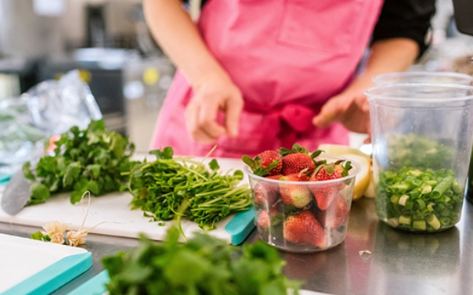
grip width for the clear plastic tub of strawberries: 0.110 m
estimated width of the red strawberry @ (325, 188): 0.031 m
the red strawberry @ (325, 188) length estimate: 0.044 m
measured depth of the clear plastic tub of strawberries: 0.697 m
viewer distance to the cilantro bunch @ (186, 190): 0.785 m
